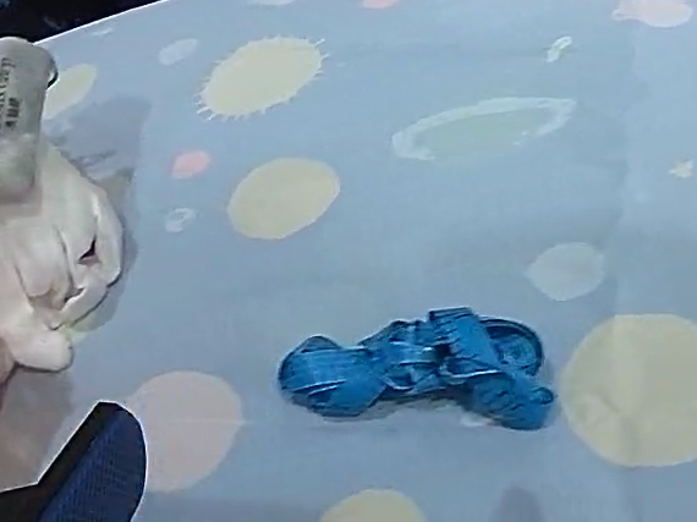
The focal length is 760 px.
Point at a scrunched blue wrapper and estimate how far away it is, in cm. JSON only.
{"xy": [416, 367], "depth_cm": 20.9}
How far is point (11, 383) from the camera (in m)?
0.255
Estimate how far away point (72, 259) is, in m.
0.259
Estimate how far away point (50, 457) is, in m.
0.228
